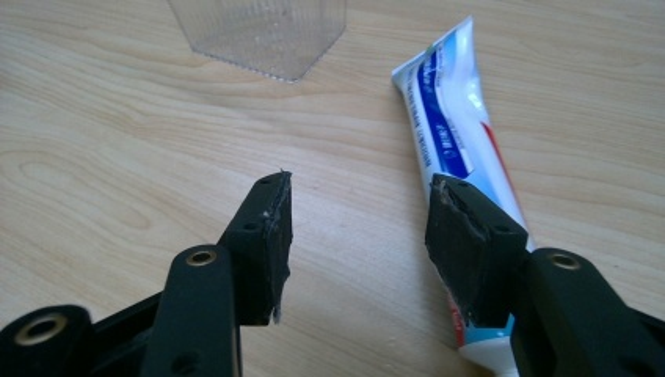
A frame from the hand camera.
the spot at pixel (400, 274) depth (cm): 16
pixel of the toothpaste tube: (455, 124)
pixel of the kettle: Kettle not visible.
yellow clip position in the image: Not in the image.
